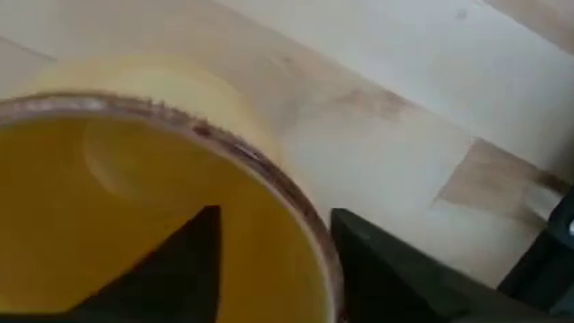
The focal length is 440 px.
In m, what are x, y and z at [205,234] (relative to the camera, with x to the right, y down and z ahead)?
(-0.016, 0.015, 0.088)

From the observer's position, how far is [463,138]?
0.20 meters

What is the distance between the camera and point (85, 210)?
146 mm

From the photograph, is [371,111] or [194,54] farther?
[371,111]

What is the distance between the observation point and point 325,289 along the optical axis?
0.287 feet

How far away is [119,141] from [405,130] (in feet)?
0.38

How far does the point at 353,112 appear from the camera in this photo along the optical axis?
183 mm

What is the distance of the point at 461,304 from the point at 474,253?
176mm

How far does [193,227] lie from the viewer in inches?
3.55

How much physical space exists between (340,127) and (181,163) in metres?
0.07

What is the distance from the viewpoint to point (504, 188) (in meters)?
0.21

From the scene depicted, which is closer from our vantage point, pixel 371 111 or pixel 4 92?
pixel 4 92

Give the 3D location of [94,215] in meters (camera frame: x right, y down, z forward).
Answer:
(-0.067, 0.019, 0.148)

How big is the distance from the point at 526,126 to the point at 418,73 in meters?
0.06

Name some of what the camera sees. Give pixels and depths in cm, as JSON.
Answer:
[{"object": "orange mug", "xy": [88, 223], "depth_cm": 14.4}]

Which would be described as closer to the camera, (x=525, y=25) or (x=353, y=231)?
(x=353, y=231)

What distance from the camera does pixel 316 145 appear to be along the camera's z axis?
0.608 ft

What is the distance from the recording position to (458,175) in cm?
20.6
